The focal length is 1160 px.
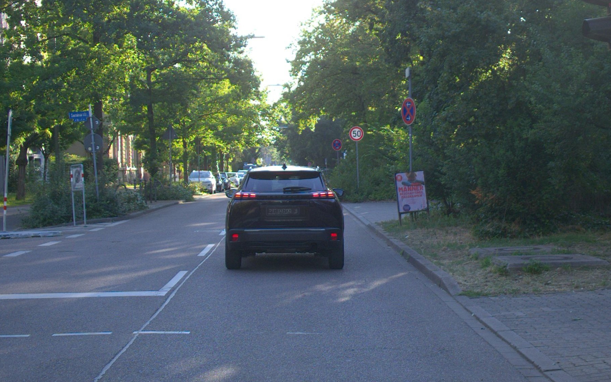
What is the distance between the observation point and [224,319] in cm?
1186

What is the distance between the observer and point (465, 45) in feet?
67.6

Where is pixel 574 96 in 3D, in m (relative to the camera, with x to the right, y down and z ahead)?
(4.12, -1.43, 17.69)

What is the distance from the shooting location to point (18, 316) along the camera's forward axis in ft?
40.5

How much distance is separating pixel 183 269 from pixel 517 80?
714 cm

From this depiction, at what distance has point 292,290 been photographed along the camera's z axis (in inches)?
572

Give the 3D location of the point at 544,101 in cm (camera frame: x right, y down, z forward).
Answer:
(370, -138, 1792)

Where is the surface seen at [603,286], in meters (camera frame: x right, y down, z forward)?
(3.58, 1.14, 13.90)

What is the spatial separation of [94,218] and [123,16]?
8508 millimetres

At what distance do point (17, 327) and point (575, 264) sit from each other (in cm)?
715

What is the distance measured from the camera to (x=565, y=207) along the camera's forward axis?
19572 millimetres

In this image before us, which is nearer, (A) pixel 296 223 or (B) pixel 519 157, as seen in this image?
(A) pixel 296 223

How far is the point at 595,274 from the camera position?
48.2ft

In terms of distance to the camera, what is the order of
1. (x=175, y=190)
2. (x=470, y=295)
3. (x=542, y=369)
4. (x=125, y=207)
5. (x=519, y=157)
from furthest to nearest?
(x=175, y=190) > (x=125, y=207) > (x=519, y=157) > (x=470, y=295) > (x=542, y=369)

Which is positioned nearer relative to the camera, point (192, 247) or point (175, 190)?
point (192, 247)

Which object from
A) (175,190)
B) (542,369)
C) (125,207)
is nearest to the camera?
(542,369)

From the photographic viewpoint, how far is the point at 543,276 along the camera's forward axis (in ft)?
48.2

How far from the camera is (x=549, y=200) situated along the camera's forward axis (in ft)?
64.9

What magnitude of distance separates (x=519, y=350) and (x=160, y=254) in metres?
12.0

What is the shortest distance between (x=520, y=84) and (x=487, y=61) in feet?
3.55

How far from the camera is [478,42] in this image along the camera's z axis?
20.5 meters

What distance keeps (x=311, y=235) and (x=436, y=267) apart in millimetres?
1868

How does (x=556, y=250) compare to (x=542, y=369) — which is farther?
(x=556, y=250)
